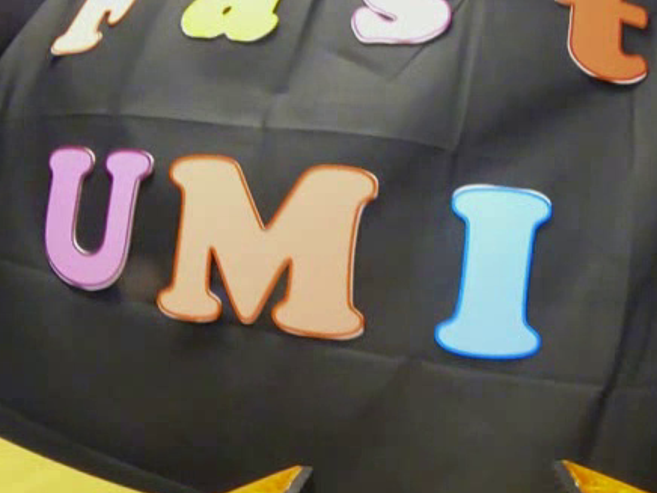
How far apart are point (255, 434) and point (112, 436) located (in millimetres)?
290

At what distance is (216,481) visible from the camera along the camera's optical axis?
794 mm

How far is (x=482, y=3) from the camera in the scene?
82.3 centimetres

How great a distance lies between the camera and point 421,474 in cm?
74.8

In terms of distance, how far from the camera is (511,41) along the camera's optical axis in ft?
2.628

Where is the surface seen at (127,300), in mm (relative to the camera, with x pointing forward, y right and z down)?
(839, -366, 100)

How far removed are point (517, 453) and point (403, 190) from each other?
54.2cm

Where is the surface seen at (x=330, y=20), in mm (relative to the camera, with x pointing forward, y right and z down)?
(877, -14, -498)

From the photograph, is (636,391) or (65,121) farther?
(65,121)

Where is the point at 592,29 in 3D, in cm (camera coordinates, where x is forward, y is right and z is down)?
(78.3, 48.3, -49.8)

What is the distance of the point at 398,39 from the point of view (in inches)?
32.92

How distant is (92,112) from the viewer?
2.898 ft

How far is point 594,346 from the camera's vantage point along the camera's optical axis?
2.396 ft

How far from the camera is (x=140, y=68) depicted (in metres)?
0.893

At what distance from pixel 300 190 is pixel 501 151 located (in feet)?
1.131

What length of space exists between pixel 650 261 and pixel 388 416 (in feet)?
1.793

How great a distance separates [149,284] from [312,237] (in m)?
0.306

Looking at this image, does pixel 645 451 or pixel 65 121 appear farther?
pixel 65 121

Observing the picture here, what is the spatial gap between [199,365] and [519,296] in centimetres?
55.8

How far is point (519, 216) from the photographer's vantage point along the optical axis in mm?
773
